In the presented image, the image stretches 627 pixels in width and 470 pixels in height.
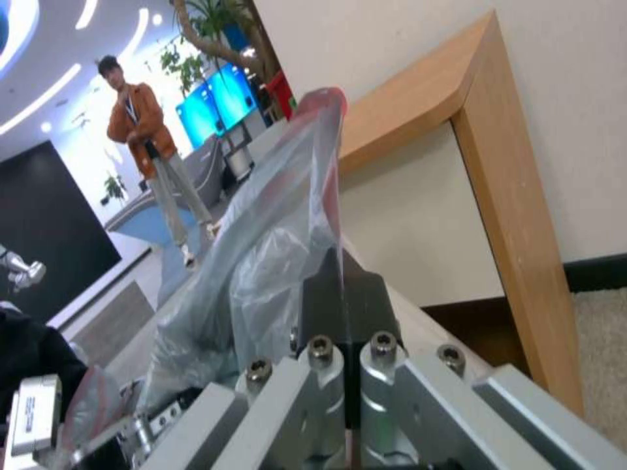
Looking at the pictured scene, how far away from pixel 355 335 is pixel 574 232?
0.682 meters

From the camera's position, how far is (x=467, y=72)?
0.289 metres

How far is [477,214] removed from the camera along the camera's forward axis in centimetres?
29.9

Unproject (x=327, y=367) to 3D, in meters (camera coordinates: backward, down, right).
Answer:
(-0.090, 0.028, 0.004)

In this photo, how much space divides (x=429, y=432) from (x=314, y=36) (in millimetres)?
691

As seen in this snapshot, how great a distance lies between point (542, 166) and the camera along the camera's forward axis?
0.568 meters

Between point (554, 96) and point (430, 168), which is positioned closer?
point (430, 168)

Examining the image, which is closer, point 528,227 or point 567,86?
point 528,227

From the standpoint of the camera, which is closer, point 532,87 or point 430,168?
point 430,168

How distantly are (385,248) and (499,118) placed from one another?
0.173 m

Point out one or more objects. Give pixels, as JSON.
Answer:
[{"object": "garbage bag", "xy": [261, 262]}]

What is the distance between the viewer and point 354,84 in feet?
2.197

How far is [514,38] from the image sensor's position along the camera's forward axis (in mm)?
511

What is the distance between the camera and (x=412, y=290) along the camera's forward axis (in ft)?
1.261

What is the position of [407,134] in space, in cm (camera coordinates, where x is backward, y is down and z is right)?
(-27.5, -6.6, 8.0)

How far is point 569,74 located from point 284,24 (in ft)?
1.729

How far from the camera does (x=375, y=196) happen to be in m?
0.349

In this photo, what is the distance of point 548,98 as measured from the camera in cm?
52.4
